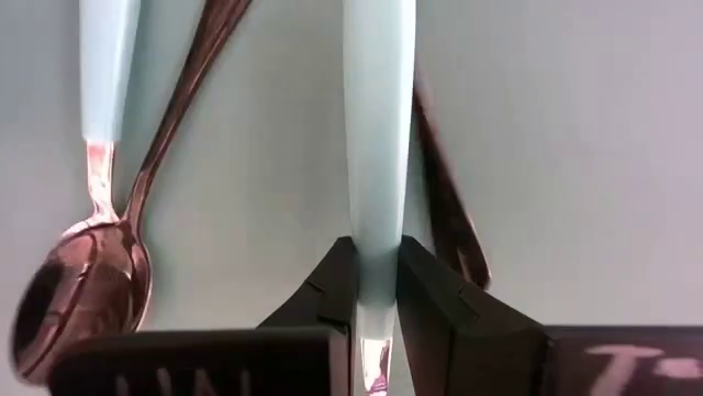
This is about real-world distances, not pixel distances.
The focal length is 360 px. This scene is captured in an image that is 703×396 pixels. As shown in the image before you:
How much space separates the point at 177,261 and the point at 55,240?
2.04 inches

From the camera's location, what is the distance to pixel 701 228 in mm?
119

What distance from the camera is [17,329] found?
114 millimetres

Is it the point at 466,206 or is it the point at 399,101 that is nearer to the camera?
the point at 399,101

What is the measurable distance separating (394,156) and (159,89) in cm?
9.3

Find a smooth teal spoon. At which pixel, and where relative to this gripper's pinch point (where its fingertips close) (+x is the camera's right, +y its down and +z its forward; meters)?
(378,143), offset (-0.003, -0.032, -0.017)

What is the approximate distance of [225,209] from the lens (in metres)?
0.14

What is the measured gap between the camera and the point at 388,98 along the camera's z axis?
8.9 centimetres

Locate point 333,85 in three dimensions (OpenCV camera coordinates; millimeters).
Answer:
(-5, -38, 124)

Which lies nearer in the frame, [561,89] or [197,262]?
[561,89]

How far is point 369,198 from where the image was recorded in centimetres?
9.5

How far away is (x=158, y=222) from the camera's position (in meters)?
0.14

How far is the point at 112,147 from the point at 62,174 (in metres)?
0.03

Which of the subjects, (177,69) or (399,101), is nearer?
(399,101)

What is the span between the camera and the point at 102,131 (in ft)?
0.40

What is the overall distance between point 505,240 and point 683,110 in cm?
6.9

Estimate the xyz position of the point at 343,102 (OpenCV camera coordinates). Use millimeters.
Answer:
(-2, -32, 124)

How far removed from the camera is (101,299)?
117mm
